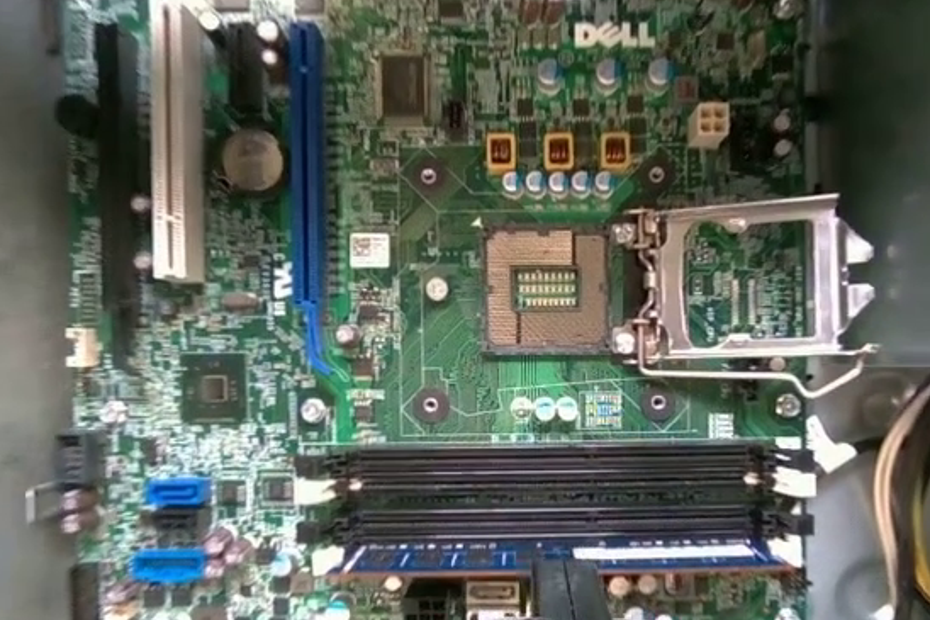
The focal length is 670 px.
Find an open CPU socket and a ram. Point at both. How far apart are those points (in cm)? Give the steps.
Open CPU socket: pixel (547, 287), depth ≈ 22.1 cm
Ram: pixel (448, 558), depth ≈ 20.7 cm
Offset in the image plane ≈ 9.1 cm
Depth offset = 22.1 - 20.7 = 1.4 cm
Total distance = √(offset in the image plane² + depth offset²) = √(9.1² + 1.4²) = 9.2 cm
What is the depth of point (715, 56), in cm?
22.1
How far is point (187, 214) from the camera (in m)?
0.21
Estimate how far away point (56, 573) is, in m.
0.22
